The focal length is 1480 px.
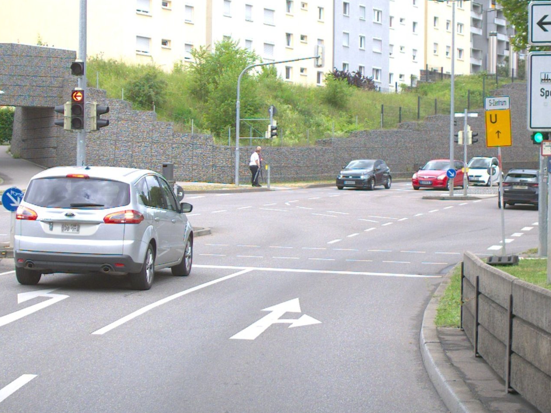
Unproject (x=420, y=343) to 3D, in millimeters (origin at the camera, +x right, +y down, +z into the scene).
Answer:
(1430, 1348, 14664)

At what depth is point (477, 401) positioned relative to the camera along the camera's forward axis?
33.5ft

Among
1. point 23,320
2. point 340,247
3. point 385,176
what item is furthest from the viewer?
point 385,176

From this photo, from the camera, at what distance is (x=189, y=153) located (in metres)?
70.4

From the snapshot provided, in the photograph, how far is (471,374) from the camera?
37.6 ft

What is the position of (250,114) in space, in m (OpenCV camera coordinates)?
(-1.27, -4.59, 74.23)

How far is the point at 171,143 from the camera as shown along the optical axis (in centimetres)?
7027

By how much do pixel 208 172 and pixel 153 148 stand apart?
9.34 feet

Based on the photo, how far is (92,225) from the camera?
753 inches

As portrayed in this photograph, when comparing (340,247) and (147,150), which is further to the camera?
(147,150)

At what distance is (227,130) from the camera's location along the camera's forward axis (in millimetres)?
74310

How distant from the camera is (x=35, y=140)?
77976 millimetres

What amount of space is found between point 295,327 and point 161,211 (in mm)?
4579

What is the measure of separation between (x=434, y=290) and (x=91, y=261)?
5.39 metres

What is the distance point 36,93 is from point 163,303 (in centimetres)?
5643

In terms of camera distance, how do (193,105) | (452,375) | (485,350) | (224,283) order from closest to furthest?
(452,375)
(485,350)
(224,283)
(193,105)

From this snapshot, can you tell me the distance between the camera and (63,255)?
19055 millimetres

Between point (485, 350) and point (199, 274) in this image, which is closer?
point (485, 350)

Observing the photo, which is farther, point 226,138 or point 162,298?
point 226,138

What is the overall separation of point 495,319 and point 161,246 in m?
8.60

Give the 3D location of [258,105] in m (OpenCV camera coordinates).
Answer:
(-0.90, -5.22, 76.91)

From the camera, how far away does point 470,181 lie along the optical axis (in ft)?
237

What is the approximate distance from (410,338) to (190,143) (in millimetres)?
55720
